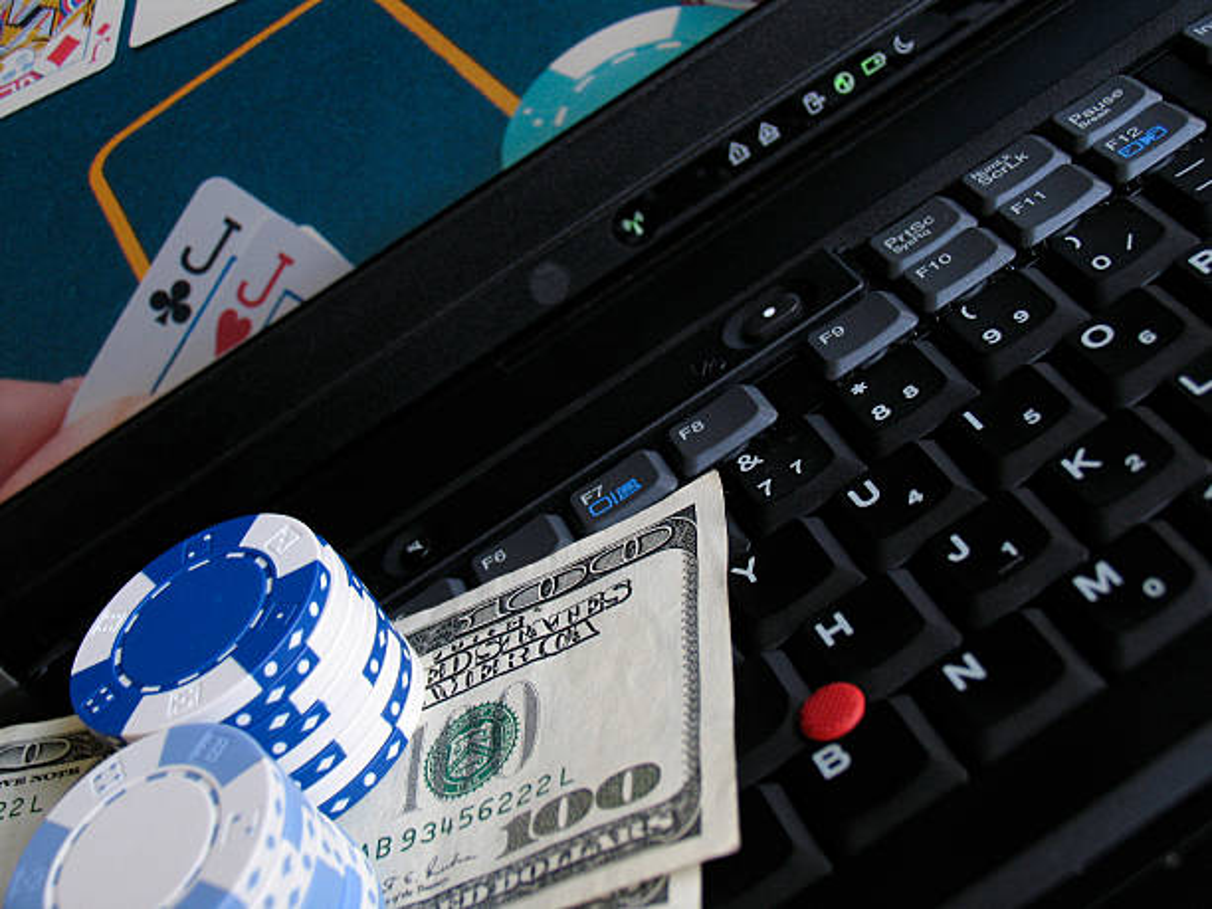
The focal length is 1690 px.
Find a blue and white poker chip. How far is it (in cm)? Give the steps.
Pixel: (202, 628)
Opposite edges: (80, 715), (319, 543)
Apparent size = √((319 - 80)² + (715 - 543)²) = 294 px
Physical size ≈ 3.8 cm
Distance from the camera = focal length × physical size / apparent size = 1690 × 3.8 / 294 = 21.8 cm
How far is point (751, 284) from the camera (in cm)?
23.9
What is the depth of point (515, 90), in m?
0.24
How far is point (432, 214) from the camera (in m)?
0.24
